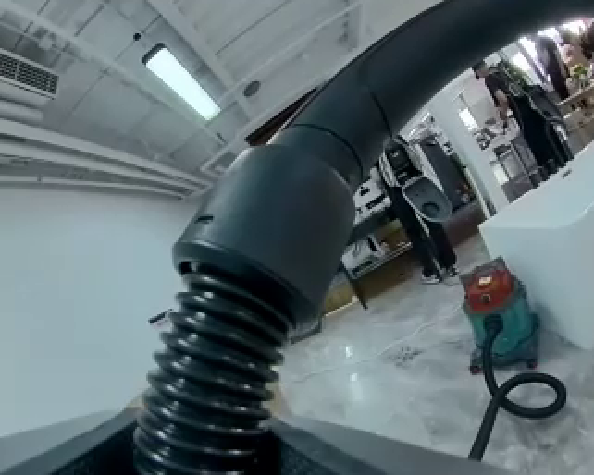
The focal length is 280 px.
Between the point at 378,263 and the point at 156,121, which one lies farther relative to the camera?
the point at 378,263

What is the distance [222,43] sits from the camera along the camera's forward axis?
2.314 meters

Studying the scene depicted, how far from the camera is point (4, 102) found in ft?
3.324

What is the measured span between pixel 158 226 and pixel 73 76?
1.936m

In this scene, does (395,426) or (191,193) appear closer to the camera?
(395,426)

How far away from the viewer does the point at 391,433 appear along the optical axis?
1.228 meters

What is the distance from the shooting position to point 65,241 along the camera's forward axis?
163.7 centimetres

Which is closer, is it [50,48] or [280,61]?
[50,48]

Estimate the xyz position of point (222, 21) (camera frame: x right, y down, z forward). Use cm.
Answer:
(-48.4, -185.4, 207.0)

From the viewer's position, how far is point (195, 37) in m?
1.851

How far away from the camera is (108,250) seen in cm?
203.5

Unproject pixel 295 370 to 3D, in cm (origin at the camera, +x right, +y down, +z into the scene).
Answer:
(3.3, 122.7, 249.2)

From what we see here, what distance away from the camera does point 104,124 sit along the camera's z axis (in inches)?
83.41

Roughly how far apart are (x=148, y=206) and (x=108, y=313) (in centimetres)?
177.8

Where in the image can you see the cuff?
[276, 231]

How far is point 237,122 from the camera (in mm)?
3792

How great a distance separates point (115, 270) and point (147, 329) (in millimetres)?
587

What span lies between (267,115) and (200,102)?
4.820 feet
